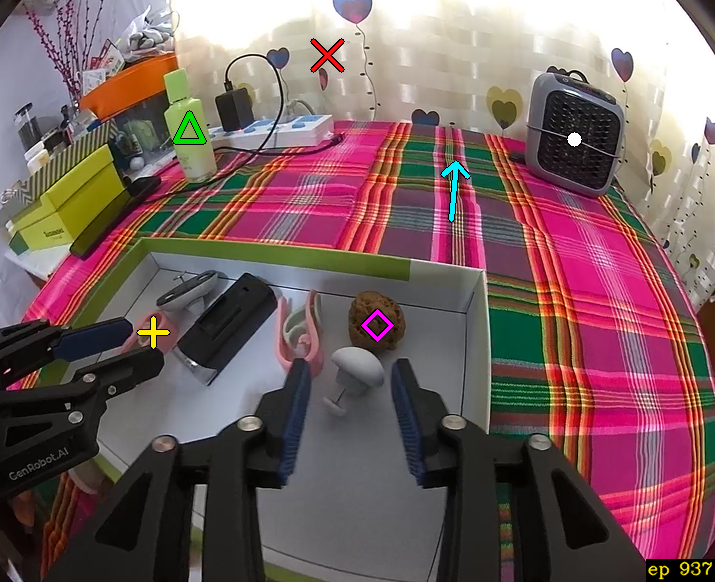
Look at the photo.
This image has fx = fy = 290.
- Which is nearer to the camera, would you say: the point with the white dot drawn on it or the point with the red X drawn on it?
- the point with the white dot drawn on it
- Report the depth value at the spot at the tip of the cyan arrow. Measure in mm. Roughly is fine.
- 297 mm
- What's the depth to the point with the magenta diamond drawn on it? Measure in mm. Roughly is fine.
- 131 mm
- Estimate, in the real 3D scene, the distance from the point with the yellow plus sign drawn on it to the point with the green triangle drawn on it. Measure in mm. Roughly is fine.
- 261 mm
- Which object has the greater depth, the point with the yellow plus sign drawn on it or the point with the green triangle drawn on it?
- the point with the green triangle drawn on it
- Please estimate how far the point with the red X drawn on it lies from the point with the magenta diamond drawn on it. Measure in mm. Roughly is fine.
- 474 mm
